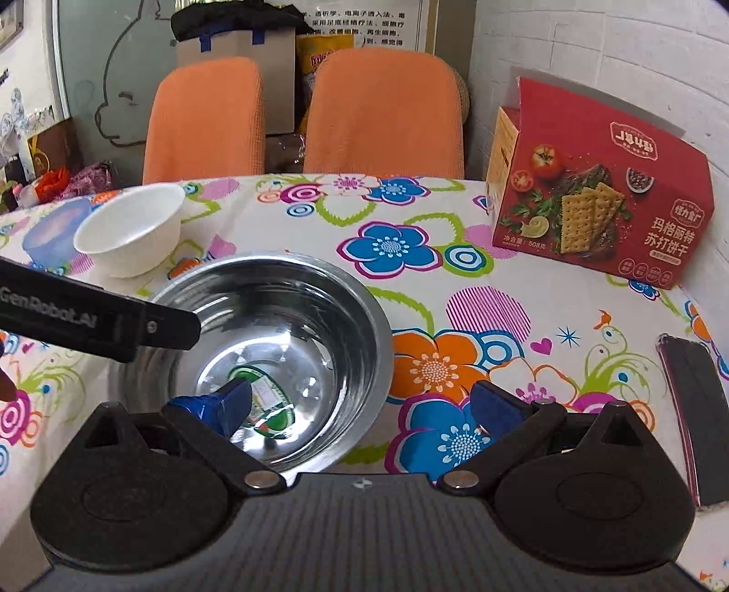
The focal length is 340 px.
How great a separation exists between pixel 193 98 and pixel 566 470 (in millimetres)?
932

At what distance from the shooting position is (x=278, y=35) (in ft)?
2.567

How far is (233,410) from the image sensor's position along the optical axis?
109 millimetres

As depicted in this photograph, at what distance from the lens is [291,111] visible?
3.041ft

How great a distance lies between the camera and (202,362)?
17.0 centimetres

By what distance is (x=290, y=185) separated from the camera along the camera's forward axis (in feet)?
1.209

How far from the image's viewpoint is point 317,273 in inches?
7.05

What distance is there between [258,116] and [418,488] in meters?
0.811

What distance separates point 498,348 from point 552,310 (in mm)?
68

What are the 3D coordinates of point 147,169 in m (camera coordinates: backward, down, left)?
(-0.729, -0.346, 0.586)

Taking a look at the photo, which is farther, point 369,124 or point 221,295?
point 369,124

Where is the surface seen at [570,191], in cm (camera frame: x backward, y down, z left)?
(-23.4, -8.8, -16.8)

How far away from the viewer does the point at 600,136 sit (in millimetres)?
205

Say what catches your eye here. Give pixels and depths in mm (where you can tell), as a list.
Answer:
- white bowl (132,232)
- dark phone (693,410)
- red cracker box (602,187): 221 mm
- steel bowl (296,319): 185 mm
- table (501,328): 221 mm
- blue bowl (50,232)

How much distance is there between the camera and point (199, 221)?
312 millimetres

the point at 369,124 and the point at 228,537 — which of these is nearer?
the point at 228,537

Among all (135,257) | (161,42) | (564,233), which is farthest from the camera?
(161,42)

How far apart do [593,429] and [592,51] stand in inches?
23.61
